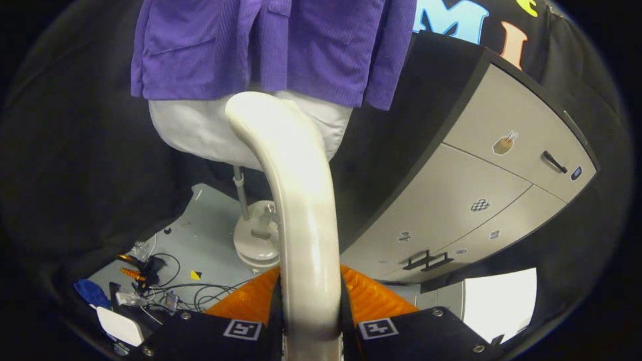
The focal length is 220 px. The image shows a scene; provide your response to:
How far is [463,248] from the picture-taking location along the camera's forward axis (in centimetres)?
54.1

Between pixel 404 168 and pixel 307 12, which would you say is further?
pixel 404 168

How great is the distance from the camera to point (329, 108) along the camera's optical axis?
250 mm

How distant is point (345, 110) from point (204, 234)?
3.688 feet

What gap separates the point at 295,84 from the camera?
0.749ft

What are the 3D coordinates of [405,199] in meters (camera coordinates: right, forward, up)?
(0.158, 0.387, -0.041)

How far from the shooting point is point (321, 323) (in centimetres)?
8.1

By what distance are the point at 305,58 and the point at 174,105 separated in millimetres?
210

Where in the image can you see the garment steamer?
[303,206]

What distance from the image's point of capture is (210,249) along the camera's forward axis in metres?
1.00

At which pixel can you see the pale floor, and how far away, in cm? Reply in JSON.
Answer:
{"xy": [197, 240], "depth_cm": 101.6}

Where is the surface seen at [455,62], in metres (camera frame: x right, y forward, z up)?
(0.178, 0.204, 0.173)

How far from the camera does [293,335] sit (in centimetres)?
7.9

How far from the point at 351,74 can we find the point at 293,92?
2.83 inches

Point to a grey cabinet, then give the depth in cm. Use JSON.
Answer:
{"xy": [496, 186], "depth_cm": 29.9}

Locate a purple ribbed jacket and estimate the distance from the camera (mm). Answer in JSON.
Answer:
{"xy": [277, 13], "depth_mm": 146}

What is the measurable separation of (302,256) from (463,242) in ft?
1.99

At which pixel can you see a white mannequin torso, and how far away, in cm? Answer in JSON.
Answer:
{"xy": [197, 126], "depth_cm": 28.3}

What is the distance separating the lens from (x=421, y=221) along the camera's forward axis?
1.462ft

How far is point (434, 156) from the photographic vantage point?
28.8cm

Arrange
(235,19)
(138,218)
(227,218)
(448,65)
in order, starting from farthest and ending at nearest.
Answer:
(227,218)
(138,218)
(448,65)
(235,19)

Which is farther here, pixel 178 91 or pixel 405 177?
pixel 405 177
